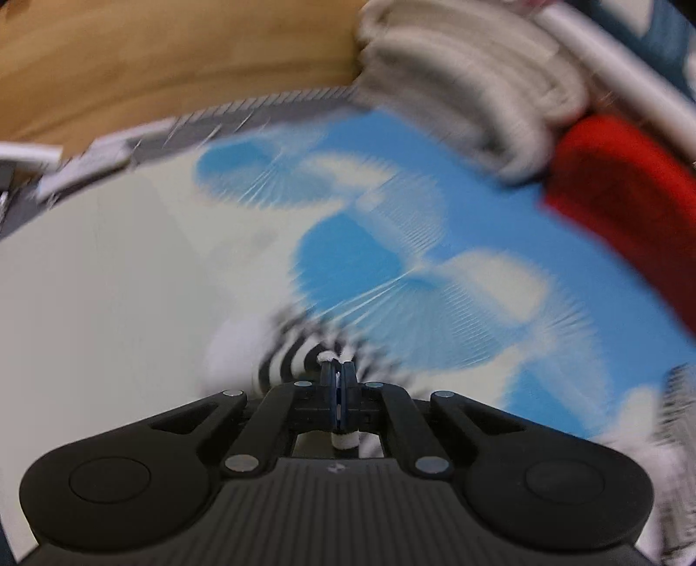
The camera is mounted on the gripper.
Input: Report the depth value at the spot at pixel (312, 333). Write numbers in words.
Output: Thirty-two centimetres
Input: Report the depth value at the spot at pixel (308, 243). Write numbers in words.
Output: Forty centimetres
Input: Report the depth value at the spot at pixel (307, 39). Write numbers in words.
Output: Sixty-four centimetres
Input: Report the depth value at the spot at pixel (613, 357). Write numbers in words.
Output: Thirty-four centimetres
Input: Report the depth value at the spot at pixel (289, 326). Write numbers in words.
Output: Thirty-two centimetres
